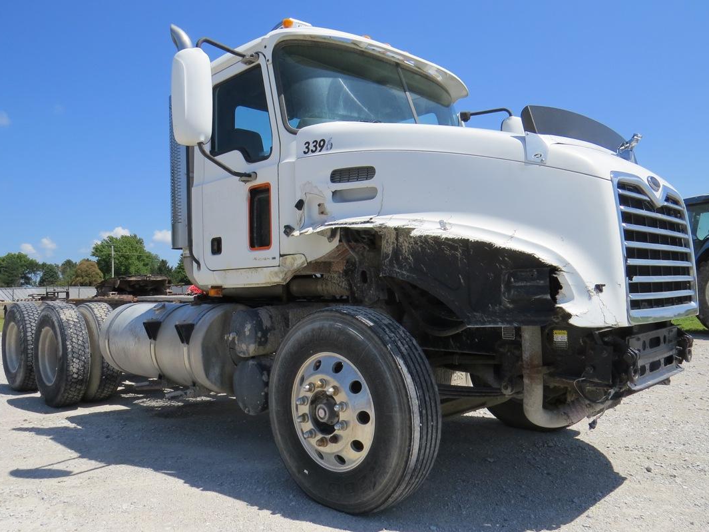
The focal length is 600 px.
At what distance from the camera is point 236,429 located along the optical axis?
5613 mm

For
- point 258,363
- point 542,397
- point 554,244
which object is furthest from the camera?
point 258,363

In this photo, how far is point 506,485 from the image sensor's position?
13.2ft

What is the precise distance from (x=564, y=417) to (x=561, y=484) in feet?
1.69

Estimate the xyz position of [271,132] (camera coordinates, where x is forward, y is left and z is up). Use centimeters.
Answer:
(444, 61, 98)

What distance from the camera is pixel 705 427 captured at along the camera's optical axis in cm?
543

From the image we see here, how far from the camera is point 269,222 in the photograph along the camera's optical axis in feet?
14.6

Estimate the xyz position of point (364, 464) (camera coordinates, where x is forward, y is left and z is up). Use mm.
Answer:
(3347, -55, -1099)

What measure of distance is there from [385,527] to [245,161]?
111 inches

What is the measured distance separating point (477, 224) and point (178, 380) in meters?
3.52

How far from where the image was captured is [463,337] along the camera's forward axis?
3.97 meters

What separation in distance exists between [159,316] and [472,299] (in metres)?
3.70

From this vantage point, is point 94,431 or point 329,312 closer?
point 329,312

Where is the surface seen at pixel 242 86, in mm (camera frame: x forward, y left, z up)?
(4805, 896, 1433)

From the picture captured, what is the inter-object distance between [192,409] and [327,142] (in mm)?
3940

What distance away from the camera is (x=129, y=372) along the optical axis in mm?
6255

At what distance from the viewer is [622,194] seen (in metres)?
3.29

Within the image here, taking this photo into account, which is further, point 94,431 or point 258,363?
point 94,431

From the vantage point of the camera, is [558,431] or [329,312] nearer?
[329,312]

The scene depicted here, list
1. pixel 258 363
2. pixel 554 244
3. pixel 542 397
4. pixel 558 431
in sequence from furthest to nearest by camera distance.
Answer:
pixel 558 431, pixel 258 363, pixel 542 397, pixel 554 244

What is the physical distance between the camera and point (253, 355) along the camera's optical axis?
4695 millimetres

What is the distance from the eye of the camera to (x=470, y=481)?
4105 mm

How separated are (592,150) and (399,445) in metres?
1.99
